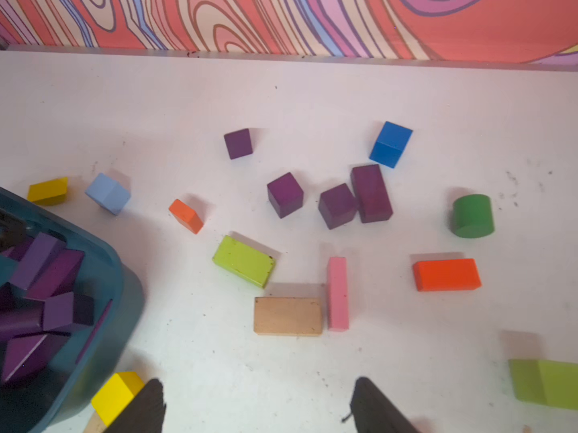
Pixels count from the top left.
best vertical move in the frame to get away from the blue cube @ (394, 136): down
Going from the orange block @ (450, 275) to the blue cube @ (394, 136) in camera left/right, up/down and forward/back terms: 3.1 centimetres left, 13.7 centimetres up and 4.2 centimetres forward.
In image terms, to be aligned with the gripper, the purple brick @ (375, 209) must travel to the left.
